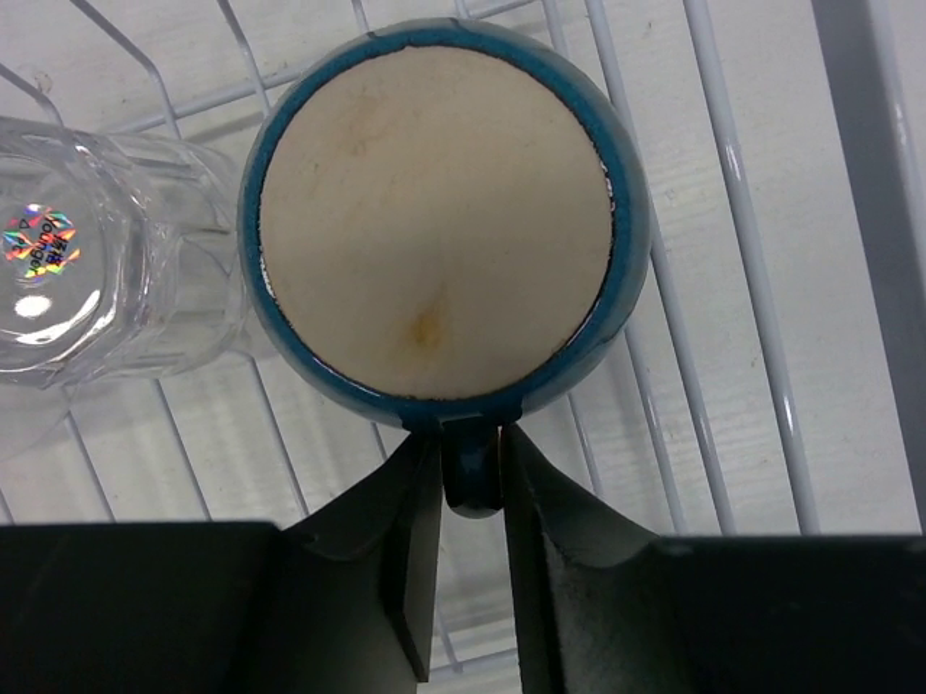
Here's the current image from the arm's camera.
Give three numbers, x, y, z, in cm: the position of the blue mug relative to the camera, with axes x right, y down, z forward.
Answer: -3.1, -2.2, 10.0
